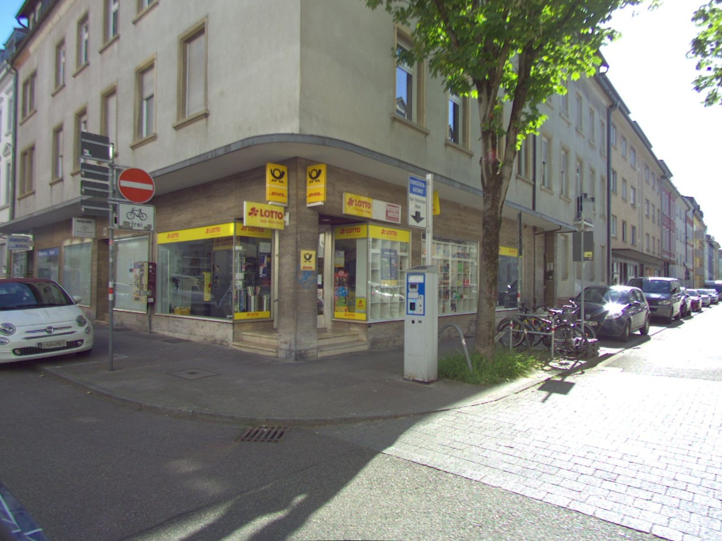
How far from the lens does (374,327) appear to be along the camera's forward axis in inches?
378

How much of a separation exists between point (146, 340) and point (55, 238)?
993cm

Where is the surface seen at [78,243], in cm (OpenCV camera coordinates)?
(-982, -90, 1545)

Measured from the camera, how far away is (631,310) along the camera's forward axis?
1283cm

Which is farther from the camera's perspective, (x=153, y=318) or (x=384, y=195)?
(x=153, y=318)

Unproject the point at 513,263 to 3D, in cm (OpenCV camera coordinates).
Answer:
(536, -22, 1592)

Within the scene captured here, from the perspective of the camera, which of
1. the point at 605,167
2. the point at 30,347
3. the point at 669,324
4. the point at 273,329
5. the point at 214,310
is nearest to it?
the point at 30,347

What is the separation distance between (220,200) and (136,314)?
4801mm

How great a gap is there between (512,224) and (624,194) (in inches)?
799

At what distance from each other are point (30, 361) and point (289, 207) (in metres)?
5.34

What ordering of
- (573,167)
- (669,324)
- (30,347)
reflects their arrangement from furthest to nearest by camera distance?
1. (573,167)
2. (669,324)
3. (30,347)

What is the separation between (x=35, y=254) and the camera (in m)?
18.7

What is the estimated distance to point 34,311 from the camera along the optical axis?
304 inches

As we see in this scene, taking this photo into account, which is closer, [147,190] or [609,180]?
[147,190]

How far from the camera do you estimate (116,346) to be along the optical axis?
365 inches

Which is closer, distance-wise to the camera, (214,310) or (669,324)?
(214,310)

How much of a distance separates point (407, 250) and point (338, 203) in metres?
2.55

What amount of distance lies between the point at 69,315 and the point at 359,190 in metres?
5.86

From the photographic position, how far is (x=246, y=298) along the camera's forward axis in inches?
385

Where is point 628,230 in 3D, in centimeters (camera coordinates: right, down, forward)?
(1816, -265, 3093)

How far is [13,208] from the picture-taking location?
21.4 meters

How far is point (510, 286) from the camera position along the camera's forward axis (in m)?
15.6

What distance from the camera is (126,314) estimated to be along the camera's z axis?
1265 centimetres
